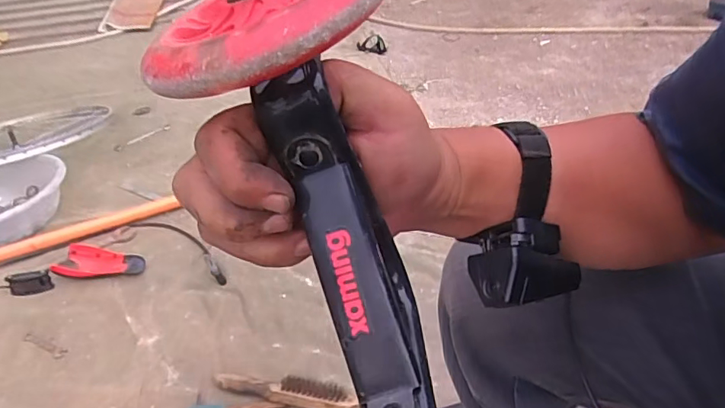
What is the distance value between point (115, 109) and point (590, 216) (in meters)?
1.894

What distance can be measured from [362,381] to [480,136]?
5.88 inches

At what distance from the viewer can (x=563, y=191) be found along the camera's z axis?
0.293 meters

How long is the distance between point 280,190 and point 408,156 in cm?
6.4

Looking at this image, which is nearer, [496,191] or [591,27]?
[496,191]

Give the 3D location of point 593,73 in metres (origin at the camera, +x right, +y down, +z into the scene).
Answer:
(0.792, -0.446, 1.697)

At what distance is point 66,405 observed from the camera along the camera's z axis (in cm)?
92.2

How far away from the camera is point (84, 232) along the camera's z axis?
4.319 ft

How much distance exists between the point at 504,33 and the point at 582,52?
1.165ft

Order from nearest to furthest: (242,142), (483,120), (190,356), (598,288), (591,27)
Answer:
1. (242,142)
2. (598,288)
3. (190,356)
4. (483,120)
5. (591,27)

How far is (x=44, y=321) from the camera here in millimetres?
1095

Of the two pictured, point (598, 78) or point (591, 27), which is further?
point (591, 27)

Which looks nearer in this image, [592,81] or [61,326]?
[61,326]

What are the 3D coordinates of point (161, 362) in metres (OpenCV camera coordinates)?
(-0.371, 0.292, 0.978)

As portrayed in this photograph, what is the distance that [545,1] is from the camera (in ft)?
7.468

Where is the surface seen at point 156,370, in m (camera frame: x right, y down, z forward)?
(-0.374, 0.301, 0.965)

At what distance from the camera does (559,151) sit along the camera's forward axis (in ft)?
0.977

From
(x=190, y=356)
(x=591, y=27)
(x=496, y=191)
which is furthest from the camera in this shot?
(x=591, y=27)

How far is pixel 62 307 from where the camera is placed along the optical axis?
1122 mm

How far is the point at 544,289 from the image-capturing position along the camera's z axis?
0.283 metres

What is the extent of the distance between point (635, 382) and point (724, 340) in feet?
0.228

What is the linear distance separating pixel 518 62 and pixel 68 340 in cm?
162.7

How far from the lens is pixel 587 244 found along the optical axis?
308mm
